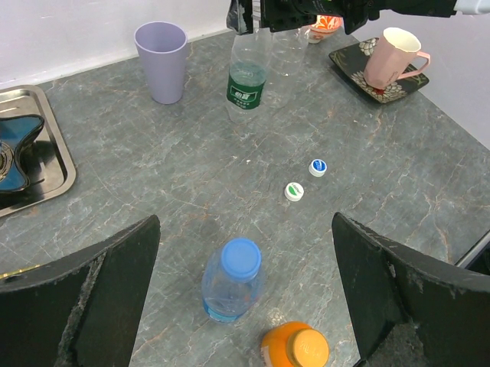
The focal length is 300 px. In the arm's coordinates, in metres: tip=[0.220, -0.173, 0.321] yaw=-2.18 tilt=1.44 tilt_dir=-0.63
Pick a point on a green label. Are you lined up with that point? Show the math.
Green label: at (243, 95)
Spot straight below the gripper: (230, 274)
Error right in the picture ≈ 0.023 m
Error up in the picture ≈ 0.344 m
Picture right, in the arm's axes = (cos(yaw), sin(yaw)) = (cos(-2.18), sin(-2.18)) = (-0.572, -0.820)
Picture up, in the arm's axes = (-sin(yaw), cos(yaw)) = (0.820, -0.572)
Move = error right * picture right + error up * picture up = 0.023 * (-0.572, -0.820) + 0.344 * (0.820, -0.572) = (0.269, -0.216) m
Goal = tip + move = (0.220, -0.173) + (0.269, -0.216) = (0.489, -0.389) m
Distance to move = sqrt(0.269^2 + (-0.216)^2) = 0.345 m
Lined up (within 0.02 m)? 0.345 >= 0.02, so no
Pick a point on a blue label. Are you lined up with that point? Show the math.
Blue label: at (318, 164)
Spot straight below the gripper: (230, 274)
Error right in the picture ≈ 0.172 m
Error up in the picture ≈ 0.262 m
Picture right, in the arm's axes = (cos(yaw), sin(yaw)) = (cos(-2.18), sin(-2.18)) = (-0.572, -0.820)
Picture up, in the arm's axes = (-sin(yaw), cos(yaw)) = (0.820, -0.572)
Move = error right * picture right + error up * picture up = 0.172 * (-0.572, -0.820) + 0.262 * (0.820, -0.572) = (0.116, -0.291) m
Goal = tip + move = (0.220, -0.173) + (0.116, -0.291) = (0.336, -0.464) m
Distance to move = sqrt(0.116^2 + (-0.291)^2) = 0.313 m
Lined up (within 0.02 m)? 0.313 >= 0.02, so no
